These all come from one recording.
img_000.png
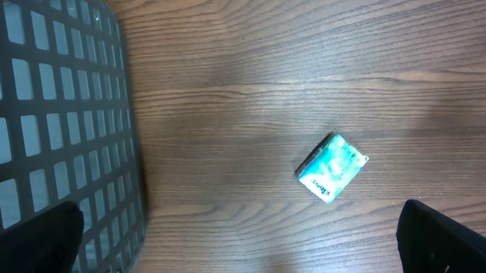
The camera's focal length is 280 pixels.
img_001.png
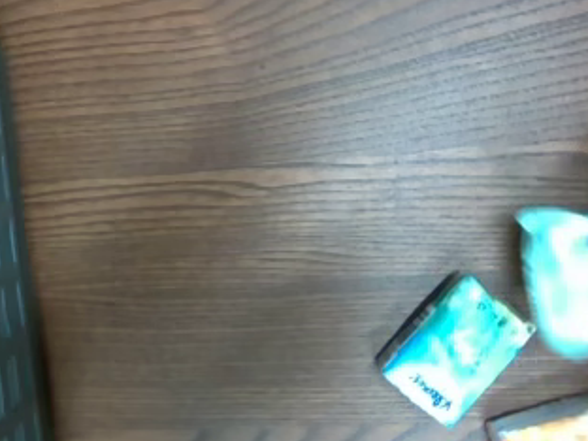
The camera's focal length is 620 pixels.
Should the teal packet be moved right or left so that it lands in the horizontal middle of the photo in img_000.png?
left
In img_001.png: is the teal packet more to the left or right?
right
